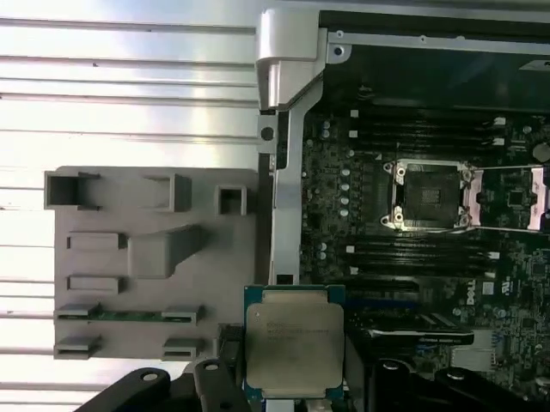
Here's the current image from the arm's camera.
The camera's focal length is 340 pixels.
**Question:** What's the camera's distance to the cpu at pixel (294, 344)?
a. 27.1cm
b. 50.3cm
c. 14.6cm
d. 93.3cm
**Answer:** c.

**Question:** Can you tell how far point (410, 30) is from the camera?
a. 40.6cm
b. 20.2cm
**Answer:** b.

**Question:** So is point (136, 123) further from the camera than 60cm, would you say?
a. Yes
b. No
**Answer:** b.

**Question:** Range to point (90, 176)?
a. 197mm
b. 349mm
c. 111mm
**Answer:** b.

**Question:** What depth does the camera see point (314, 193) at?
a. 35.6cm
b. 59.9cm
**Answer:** a.

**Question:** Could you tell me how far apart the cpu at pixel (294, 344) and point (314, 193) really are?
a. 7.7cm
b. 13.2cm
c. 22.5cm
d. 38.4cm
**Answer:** c.

